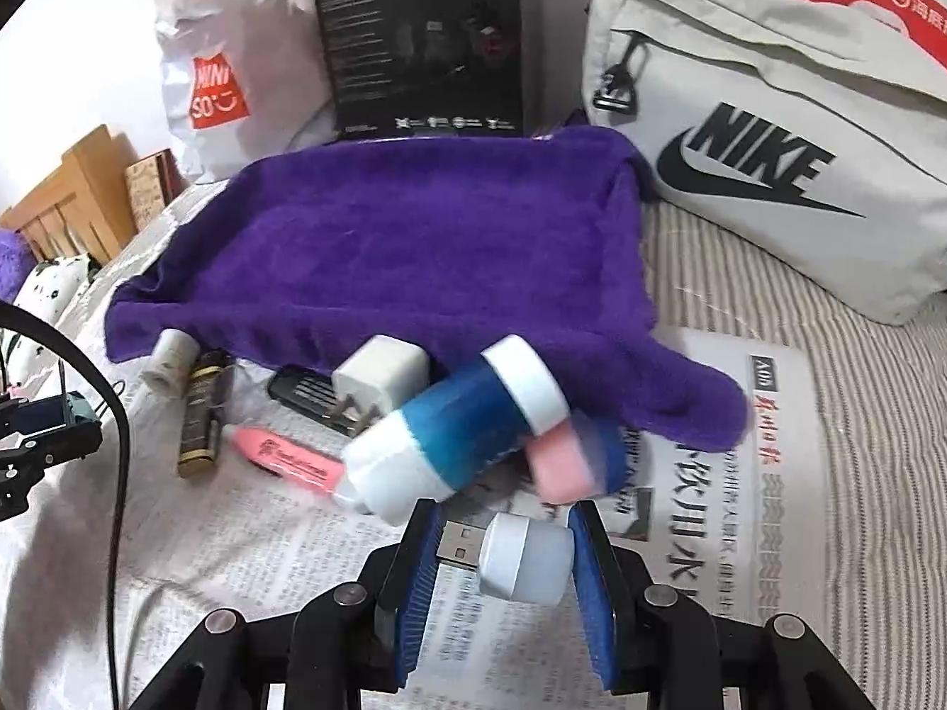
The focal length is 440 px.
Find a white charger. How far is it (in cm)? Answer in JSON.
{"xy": [379, 380], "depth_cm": 15.7}
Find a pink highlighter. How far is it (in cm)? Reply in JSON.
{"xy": [290, 461], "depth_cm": 16.5}
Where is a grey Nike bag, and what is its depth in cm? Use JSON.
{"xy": [809, 160], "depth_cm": 18.7}
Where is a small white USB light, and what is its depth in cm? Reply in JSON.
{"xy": [521, 558], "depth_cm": 10.1}
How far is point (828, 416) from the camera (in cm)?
18.0
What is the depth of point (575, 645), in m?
0.130
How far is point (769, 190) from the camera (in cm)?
21.8
